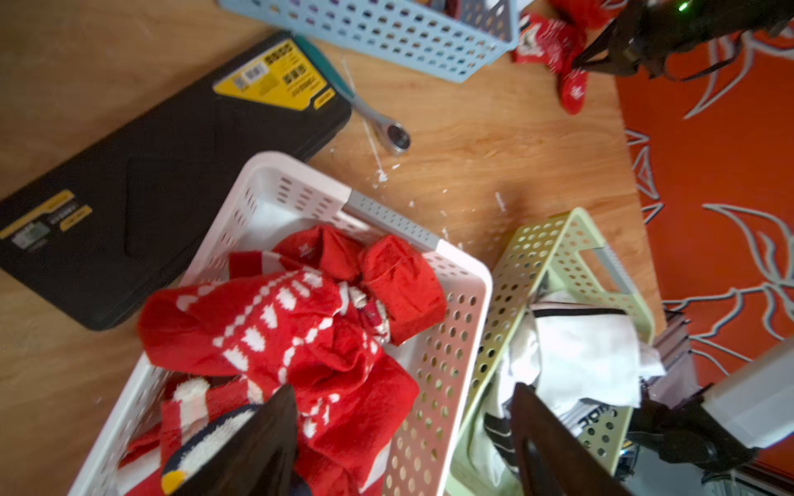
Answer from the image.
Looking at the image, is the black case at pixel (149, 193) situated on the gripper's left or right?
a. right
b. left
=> b
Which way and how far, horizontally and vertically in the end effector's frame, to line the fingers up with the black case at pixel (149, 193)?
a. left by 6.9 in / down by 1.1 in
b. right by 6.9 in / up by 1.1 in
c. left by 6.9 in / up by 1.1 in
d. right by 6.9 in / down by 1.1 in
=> c
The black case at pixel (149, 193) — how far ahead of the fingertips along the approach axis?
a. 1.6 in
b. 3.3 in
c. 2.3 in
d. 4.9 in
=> d
